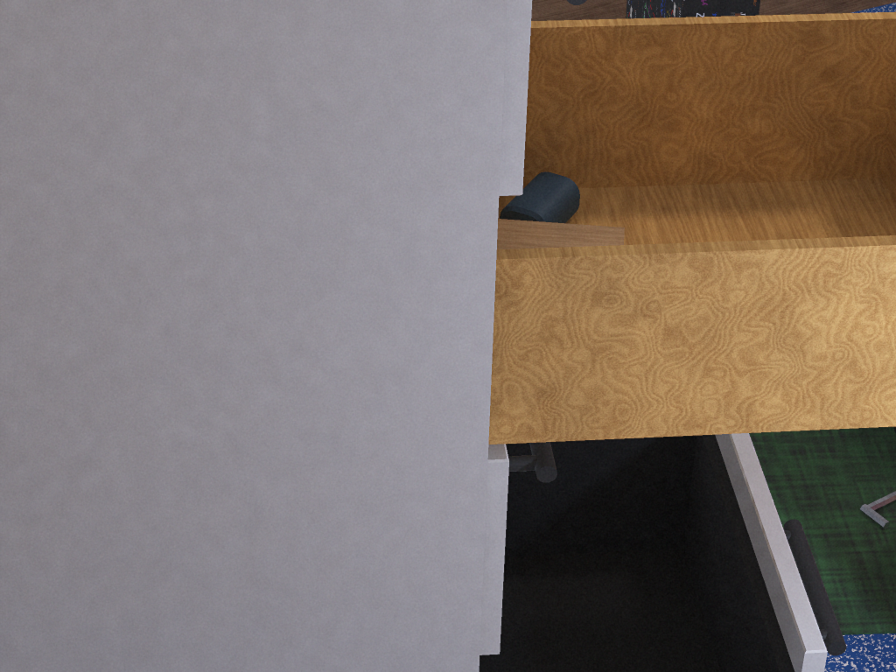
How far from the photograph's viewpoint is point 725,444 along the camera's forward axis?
1.212 m

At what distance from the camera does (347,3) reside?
0.807m

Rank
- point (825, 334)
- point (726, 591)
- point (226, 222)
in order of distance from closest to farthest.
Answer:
point (226, 222), point (825, 334), point (726, 591)

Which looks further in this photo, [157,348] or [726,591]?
[726,591]

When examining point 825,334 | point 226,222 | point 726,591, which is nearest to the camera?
point 226,222

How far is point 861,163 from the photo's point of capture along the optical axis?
3.778ft

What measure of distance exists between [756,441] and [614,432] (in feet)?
1.555

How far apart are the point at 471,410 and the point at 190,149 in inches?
7.26

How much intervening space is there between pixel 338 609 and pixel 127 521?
115 mm

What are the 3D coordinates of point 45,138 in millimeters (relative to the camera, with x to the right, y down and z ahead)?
(-163, -80, 827)

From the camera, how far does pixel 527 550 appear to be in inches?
50.91

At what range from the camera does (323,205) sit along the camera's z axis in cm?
85.9

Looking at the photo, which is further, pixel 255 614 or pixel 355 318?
pixel 255 614

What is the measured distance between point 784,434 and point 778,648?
0.351 meters

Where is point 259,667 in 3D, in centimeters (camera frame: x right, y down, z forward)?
(-9.3, 16.3, 100.7)

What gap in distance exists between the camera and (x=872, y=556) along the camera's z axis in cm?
131.6

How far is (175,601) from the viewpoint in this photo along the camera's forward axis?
0.977 m

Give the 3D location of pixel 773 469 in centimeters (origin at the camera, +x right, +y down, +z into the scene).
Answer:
(22.1, 9.0, 138.8)

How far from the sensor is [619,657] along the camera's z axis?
122.2 centimetres

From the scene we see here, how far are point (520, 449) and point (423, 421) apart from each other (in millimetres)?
322

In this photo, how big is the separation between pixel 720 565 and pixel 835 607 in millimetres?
115

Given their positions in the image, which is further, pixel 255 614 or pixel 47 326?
pixel 255 614

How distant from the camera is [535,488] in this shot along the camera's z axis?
1264mm
